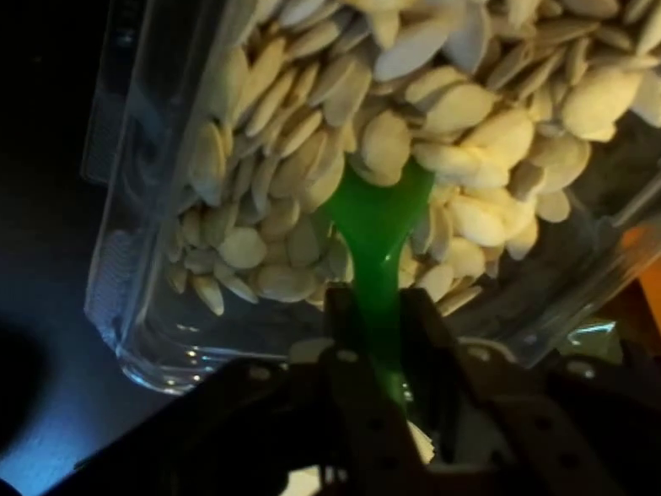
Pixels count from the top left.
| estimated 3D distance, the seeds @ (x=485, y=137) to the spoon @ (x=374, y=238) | 1.4 inches. |
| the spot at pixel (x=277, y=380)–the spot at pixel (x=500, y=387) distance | 1.6 inches. |
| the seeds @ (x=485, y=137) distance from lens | 6.0 inches. |
